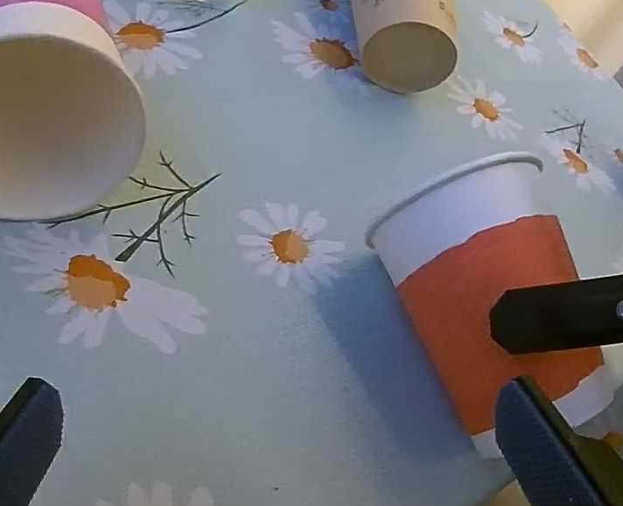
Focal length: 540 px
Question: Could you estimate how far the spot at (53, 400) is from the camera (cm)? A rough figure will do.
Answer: 10 cm

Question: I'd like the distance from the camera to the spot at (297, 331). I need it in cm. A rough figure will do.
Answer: 19 cm

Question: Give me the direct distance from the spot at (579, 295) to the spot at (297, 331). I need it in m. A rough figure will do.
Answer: 0.10 m

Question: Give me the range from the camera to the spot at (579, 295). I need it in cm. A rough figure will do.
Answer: 14 cm

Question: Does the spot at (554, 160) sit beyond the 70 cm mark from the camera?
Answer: no

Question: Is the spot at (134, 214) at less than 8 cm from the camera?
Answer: no

